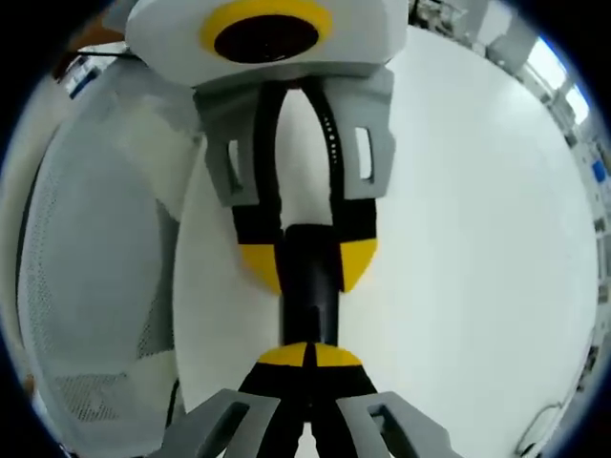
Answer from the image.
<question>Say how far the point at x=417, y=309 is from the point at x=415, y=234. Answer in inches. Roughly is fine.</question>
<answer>Around 2 in</answer>
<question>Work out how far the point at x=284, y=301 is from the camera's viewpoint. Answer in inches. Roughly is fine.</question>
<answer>Around 5 in</answer>
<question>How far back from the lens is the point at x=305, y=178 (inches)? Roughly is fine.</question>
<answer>Around 6 in</answer>
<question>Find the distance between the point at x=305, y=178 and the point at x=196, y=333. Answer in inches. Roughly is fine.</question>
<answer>Around 6 in</answer>
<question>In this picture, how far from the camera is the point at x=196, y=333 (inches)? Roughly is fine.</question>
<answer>Around 6 in</answer>
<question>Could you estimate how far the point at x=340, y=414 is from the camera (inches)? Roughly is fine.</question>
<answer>Around 2 in</answer>
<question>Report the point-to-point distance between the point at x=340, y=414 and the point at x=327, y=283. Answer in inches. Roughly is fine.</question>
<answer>Around 4 in</answer>
